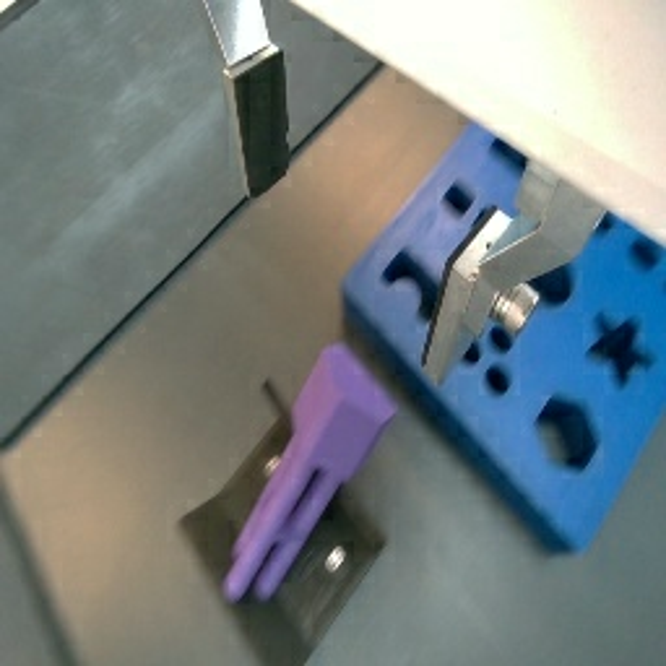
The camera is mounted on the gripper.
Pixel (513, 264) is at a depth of 9.8 centimetres.
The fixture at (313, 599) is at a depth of 31.2 centimetres.
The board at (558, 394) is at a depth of 30.2 centimetres.
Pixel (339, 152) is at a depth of 45.2 centimetres.
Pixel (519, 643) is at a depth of 29.8 centimetres.
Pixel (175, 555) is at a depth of 33.7 centimetres.
